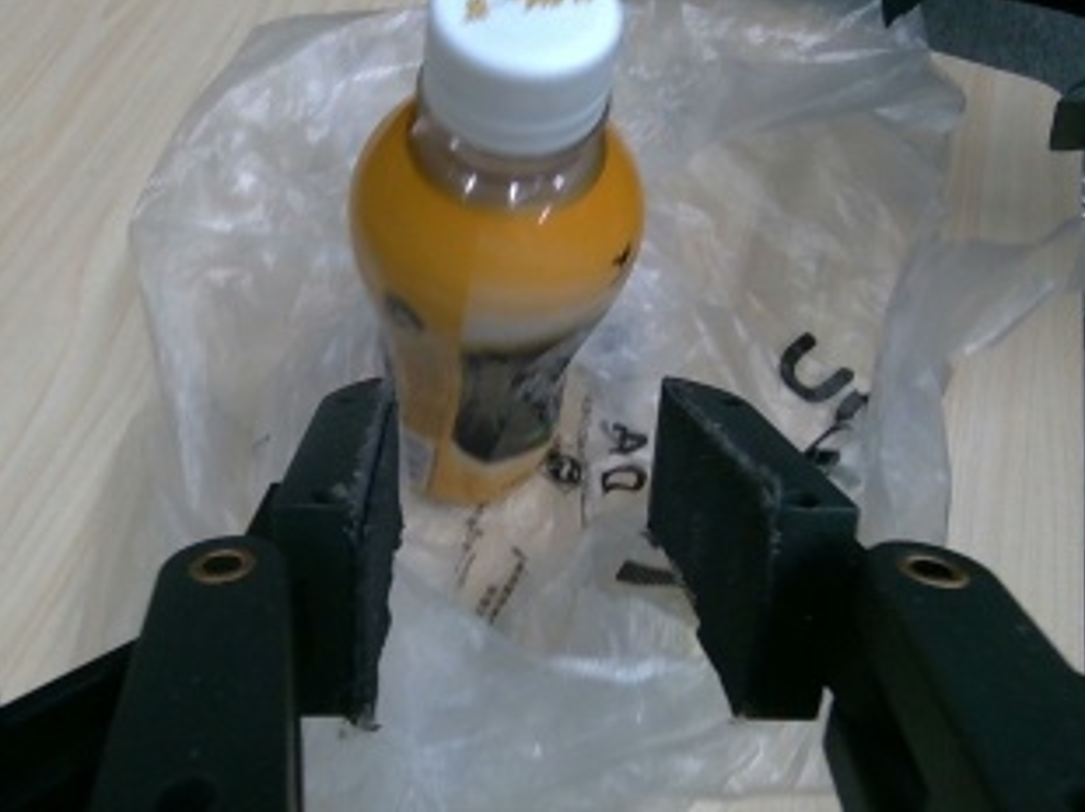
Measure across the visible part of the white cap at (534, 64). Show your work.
True size ≈ 2.8 cm
Opposite edges: (425, 64), (610, 64)
Size in pixels = 610 - 425 = 185 px
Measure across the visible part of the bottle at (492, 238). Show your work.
True size ≈ 5.4 cm
Opposite edges: (355, 238), (638, 238)
Size in pixels = 638 - 355 = 283 px
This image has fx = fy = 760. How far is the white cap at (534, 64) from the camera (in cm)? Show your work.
Distance from the camera = focal length · true size / size in pixels = 760 · 2.8 / 185 = 11.5 cm
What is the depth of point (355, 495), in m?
0.08
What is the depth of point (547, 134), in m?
0.12
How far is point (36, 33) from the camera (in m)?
0.33
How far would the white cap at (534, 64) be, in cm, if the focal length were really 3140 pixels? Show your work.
Distance from the camera = focal length · true size / size in pixels = 3140 · 2.8 / 185 = 47.5 cm
